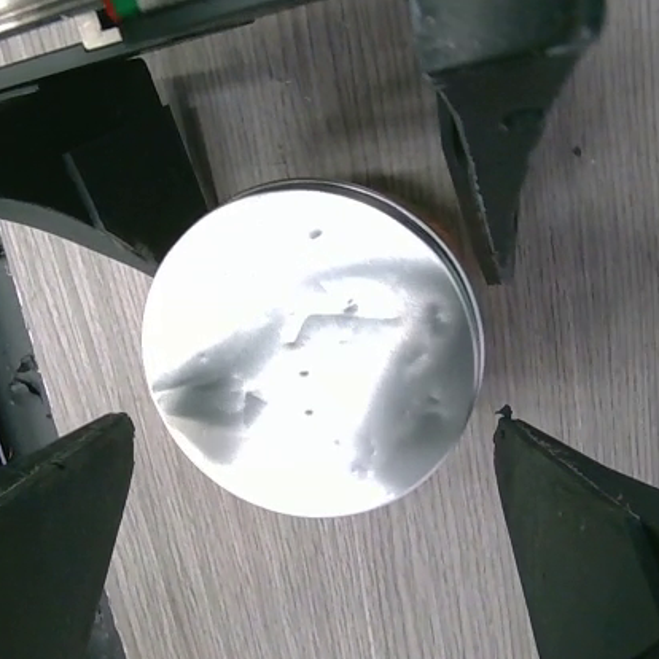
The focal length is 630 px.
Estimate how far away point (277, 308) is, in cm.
14.5
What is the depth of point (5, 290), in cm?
25.7
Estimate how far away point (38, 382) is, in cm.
26.6
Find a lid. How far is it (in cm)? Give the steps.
Pixel: (312, 352)
Opposite edges: (178, 239), (446, 454)
Span in pixels = sqrt((446 - 178)**2 + (454 - 239)**2) = 344 px
True span ~ 8.0 cm
Depth = focal length * true span / span in pixels = 630 * 8.0 / 344 = 14.7 cm
